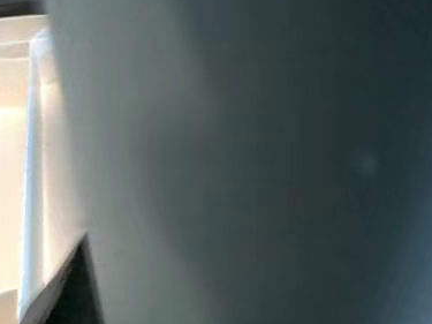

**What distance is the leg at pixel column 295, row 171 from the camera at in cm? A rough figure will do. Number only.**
5

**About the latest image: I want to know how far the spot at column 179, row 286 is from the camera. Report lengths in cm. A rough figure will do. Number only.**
6

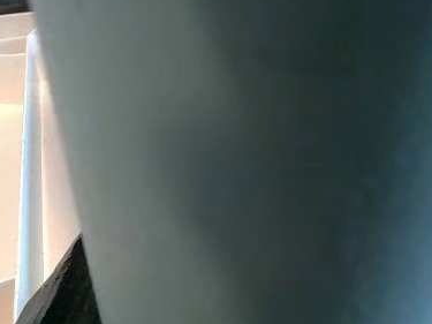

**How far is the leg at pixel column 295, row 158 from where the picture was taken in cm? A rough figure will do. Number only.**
5

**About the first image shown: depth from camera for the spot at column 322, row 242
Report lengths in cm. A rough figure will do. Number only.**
5

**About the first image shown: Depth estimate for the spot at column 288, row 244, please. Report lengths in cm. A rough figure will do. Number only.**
5

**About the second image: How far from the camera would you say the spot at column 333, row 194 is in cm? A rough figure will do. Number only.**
5

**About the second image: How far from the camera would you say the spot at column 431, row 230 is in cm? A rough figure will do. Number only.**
5

